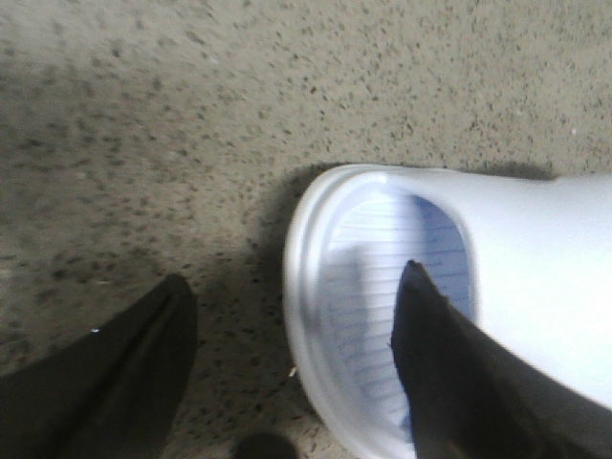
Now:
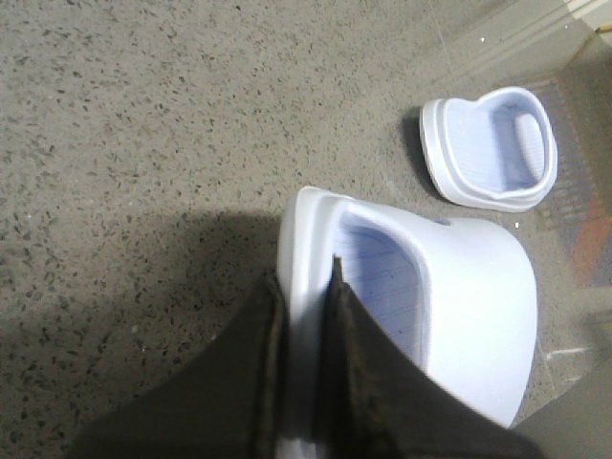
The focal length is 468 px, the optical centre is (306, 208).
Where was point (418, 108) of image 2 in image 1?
out of view
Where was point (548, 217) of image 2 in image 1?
out of view
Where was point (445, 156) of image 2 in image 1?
out of view
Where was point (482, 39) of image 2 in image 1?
out of view
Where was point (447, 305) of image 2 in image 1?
out of view
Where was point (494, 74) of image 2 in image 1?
out of view
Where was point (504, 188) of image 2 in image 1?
out of view
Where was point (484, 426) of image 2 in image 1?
on the gripper
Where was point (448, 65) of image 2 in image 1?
out of view
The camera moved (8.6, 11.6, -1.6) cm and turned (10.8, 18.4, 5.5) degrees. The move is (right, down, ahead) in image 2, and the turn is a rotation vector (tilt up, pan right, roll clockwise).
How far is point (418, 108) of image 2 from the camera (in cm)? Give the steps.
Match in image 1: out of view, so can't triangulate
Depth ≈ 38.1 cm
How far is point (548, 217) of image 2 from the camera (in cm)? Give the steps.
Match in image 1: out of view, so can't triangulate
Depth ≈ 50.1 cm
